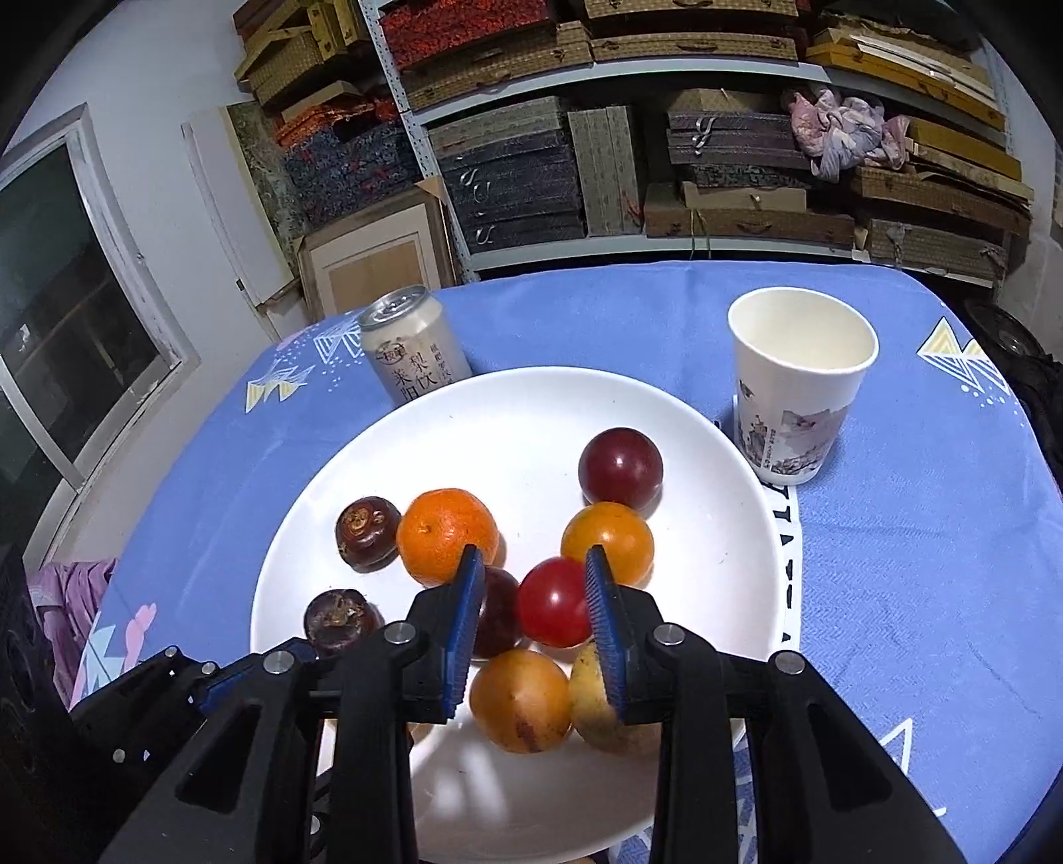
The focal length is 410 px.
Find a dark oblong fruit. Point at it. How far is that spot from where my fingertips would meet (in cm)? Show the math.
Where the fingertips would meet: pixel (538, 566), depth ≈ 12.9 cm
Dark oblong fruit: pixel (622, 466), depth ≈ 17.3 cm
Ahead = object depth - fingertip depth = 17.3 - 12.9 = 4.4 cm
Right of the fingertips ≈ 3.6 cm
Down from the fingertips ≈ -3.1 cm
Straight-line distance = √(ahead² + right² + down²) = √(4.4² + 3.6² + (-3.1)²) = 6.5 cm
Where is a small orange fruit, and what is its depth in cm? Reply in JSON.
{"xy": [440, 520], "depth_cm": 16.7}
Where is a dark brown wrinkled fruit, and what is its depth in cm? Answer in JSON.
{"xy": [367, 526], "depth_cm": 20.0}
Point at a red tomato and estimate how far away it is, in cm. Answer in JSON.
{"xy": [551, 601], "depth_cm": 13.3}
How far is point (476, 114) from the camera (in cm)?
85.1
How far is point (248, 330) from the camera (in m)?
1.131
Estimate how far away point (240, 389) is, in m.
0.464
